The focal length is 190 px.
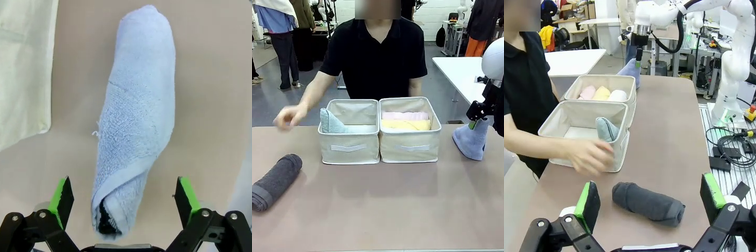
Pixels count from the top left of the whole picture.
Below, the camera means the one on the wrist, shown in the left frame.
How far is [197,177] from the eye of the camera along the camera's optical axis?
0.300m

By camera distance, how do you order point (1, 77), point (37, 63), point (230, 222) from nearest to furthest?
point (230, 222), point (1, 77), point (37, 63)

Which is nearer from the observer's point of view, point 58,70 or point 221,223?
point 221,223

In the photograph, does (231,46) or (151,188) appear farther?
(151,188)

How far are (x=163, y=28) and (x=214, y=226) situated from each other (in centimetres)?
21.2

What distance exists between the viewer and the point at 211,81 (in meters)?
0.262

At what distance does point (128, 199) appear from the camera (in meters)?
0.112

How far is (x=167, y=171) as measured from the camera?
0.988 feet

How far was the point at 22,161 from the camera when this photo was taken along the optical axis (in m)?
0.320

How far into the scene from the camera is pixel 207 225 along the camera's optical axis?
86mm

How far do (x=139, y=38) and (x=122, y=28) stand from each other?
4.9 cm

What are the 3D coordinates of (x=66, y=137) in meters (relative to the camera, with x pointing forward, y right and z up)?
(0.300, -0.097, -0.018)

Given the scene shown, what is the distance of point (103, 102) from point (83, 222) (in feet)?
0.791

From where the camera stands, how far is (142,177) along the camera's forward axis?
0.121 metres

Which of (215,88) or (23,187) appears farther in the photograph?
(23,187)

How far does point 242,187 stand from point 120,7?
1.527 m

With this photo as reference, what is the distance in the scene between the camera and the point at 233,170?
29.3 cm

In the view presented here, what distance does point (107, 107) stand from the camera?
5.86 inches

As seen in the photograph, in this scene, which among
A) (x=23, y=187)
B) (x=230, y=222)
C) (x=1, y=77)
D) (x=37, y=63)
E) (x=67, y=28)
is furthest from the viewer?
(x=23, y=187)

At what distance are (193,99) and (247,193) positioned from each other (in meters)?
1.459

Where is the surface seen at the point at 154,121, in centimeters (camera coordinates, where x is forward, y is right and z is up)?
(14.1, 2.2, 0.4)

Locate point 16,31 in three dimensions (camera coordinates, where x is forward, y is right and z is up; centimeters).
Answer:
(17.2, -12.2, 10.8)

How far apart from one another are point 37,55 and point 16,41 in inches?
2.07
